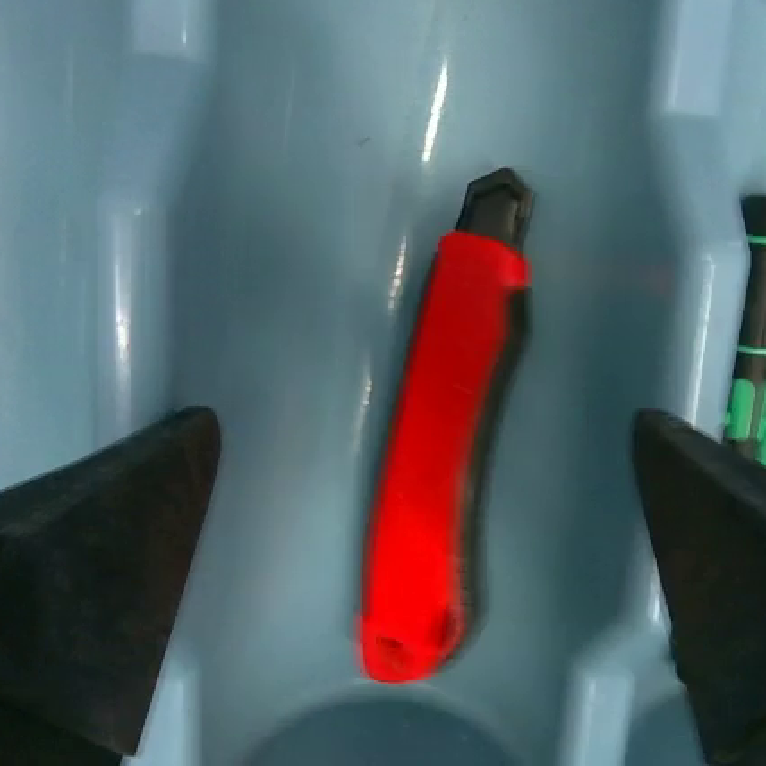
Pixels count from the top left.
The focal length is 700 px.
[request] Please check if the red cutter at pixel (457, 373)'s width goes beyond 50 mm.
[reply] No
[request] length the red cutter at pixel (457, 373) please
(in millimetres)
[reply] 158 mm
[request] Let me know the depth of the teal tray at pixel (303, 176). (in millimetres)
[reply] 194 mm
